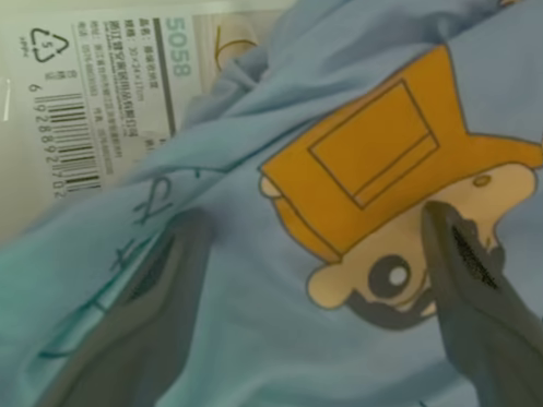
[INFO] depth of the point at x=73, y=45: 11.7 cm
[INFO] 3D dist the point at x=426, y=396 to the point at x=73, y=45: 10.7 cm
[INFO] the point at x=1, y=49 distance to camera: 11.4 cm
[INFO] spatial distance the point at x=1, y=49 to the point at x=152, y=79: 3.1 cm
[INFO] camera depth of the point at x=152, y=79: 12.2 cm
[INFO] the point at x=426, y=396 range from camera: 11.7 cm
